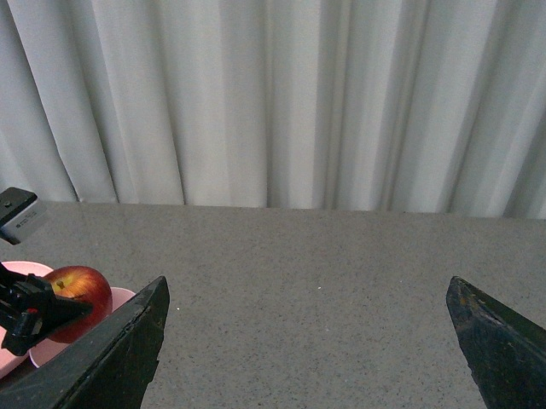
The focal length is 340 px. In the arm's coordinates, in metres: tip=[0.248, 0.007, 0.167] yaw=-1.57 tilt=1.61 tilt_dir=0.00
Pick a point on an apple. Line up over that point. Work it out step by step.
Apple: at (80, 283)
Spot straight below the gripper: below the image
Error right in the image ≈ -0.222 m
Error up in the image ≈ 0.208 m
Image right, in the arm's axes = (cos(yaw), sin(yaw)) = (cos(-1.57), sin(-1.57)) = (0.001, -1.000)
Image up, in the arm's axes = (-sin(yaw), cos(yaw)) = (1.000, 0.001)
Move = error right × image right + error up × image up = -0.222 × (0.001, -1.000) + 0.208 × (1.000, 0.001) = (0.208, 0.222) m
Target = tip + move = (0.248, 0.007) + (0.208, 0.222) = (0.456, 0.229) m
Distance to move = √(0.208² + 0.222²) = 0.304 m
Lined up already (within 0.02 m)? 0.304 ≥ 0.02, so no
